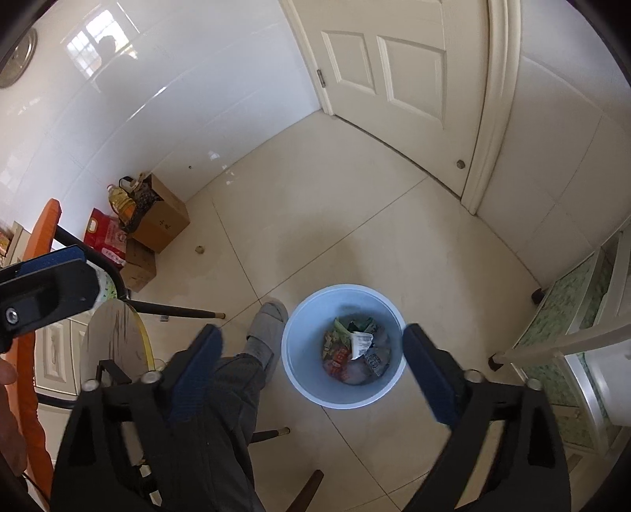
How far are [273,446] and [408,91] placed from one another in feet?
3.938

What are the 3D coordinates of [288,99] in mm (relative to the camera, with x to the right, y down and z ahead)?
(-106, -827, 1047)

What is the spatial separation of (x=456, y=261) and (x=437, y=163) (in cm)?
35.0

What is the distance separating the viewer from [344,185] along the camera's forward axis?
35.70 inches

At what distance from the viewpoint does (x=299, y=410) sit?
24.91 inches

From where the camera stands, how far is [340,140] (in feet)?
3.379

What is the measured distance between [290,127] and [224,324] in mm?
1053

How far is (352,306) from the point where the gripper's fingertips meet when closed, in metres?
0.467

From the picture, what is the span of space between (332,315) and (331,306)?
5.2 centimetres

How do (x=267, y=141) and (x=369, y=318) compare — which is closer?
(x=369, y=318)

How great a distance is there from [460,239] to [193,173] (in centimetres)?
121.5

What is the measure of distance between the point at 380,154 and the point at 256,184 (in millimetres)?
565

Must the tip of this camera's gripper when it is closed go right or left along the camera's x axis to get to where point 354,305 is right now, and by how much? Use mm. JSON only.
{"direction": "right", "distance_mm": 109}

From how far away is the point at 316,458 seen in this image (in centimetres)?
55.1

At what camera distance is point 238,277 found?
86.8cm

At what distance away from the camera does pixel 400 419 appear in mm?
539

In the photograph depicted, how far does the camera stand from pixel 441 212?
2.442ft

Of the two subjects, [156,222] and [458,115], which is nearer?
[458,115]

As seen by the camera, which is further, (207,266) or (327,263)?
(207,266)

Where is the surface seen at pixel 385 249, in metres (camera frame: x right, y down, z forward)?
(0.245, -0.036, 0.755)

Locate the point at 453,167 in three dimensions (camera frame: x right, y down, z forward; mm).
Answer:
(477, -305, 660)

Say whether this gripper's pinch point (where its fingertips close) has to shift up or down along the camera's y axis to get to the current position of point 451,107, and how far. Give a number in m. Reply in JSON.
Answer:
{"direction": "up", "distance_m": 0.458}

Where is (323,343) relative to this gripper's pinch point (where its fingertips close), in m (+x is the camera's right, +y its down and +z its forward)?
(0.038, 0.188, 0.504)

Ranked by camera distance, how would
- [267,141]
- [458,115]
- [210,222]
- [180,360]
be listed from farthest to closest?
[267,141] → [210,222] → [458,115] → [180,360]

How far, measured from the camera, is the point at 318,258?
809mm

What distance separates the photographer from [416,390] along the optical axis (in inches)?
22.21

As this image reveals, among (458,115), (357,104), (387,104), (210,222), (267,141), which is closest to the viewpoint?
(458,115)
